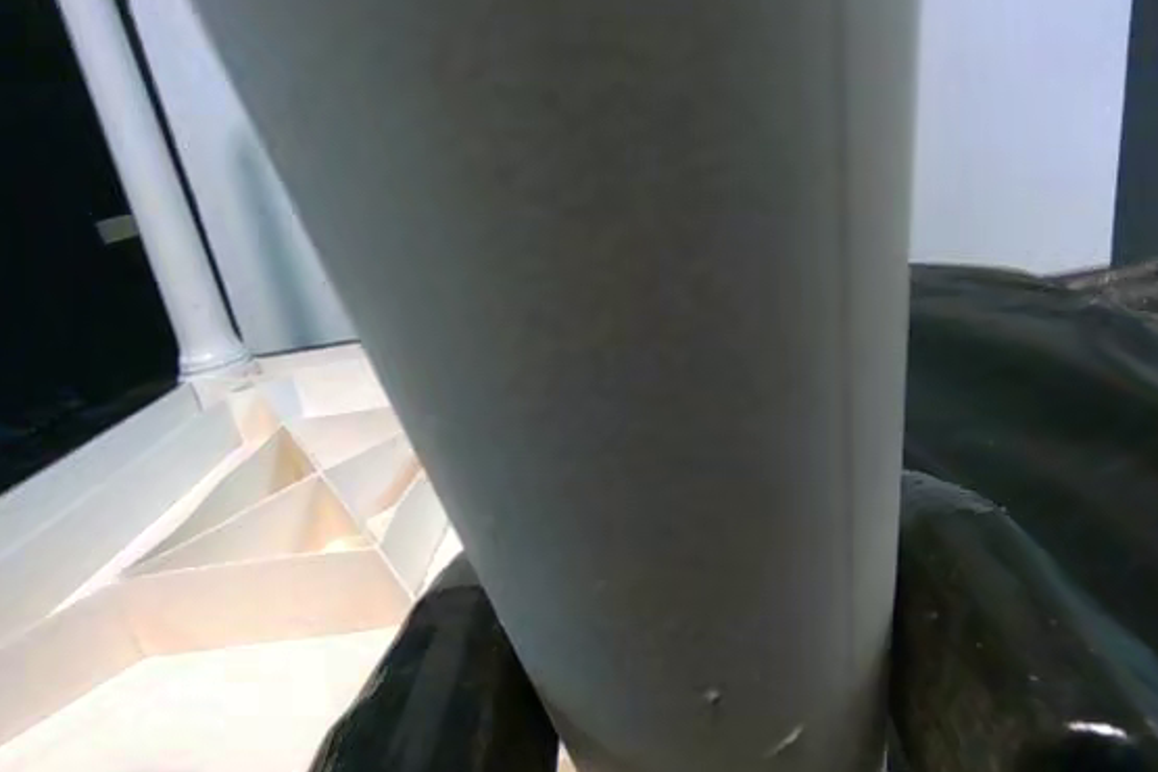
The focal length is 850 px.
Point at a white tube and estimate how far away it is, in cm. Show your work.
Position in the image: (211, 345)
Opposite edges: (115, 165), (166, 148)
Apparent span = sqrt((166 - 115)^2 + (165 - 148)^2) = 54 px
Physical span ≈ 3.2 cm
Distance = focal length * physical span / apparent span = 850 * 3.2 / 54 = 50.4 cm
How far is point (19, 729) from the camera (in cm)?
27.7
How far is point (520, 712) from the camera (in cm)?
6.6
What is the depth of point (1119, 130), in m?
0.582
